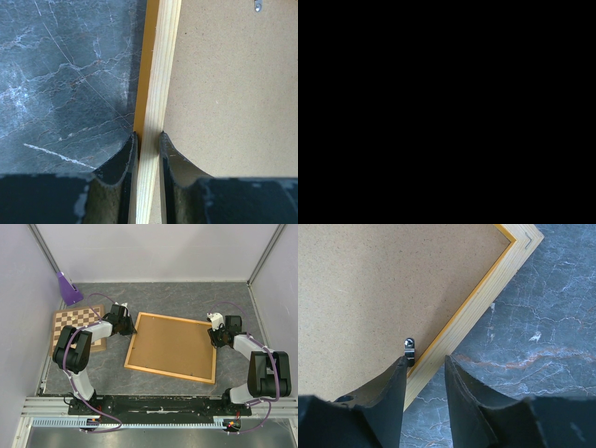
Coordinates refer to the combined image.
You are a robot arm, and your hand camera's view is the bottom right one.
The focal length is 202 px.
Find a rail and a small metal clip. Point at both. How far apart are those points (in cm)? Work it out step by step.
Rail: pixel (473, 305), depth ~ 15.0 cm
Small metal clip: pixel (410, 347), depth ~ 16.0 cm
Gap in the image plane ~ 5.7 cm
Depth gap = 16.0 - 15.0 = 1.0 cm
Distance = sqrt(gap in the image plane**2 + depth gap**2) = sqrt(5.7**2 + 1.0**2) = 5.8 cm
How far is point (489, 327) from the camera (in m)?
0.164
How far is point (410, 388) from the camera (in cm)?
16.4
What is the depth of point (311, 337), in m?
0.154
